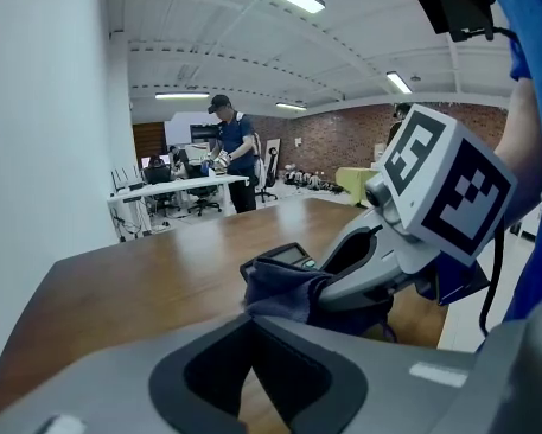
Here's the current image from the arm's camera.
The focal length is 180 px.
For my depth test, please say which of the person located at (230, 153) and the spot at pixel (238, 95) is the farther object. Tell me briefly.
The spot at pixel (238, 95) sits farther back.
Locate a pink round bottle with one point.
I can't spot any pink round bottle.
